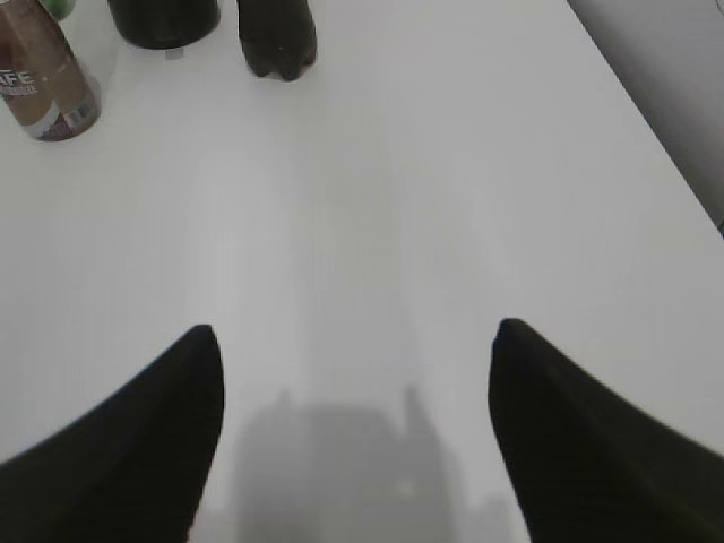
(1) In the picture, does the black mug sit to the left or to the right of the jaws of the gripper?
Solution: left
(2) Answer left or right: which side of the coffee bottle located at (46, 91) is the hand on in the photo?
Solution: right
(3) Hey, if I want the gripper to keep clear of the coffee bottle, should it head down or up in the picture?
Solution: down
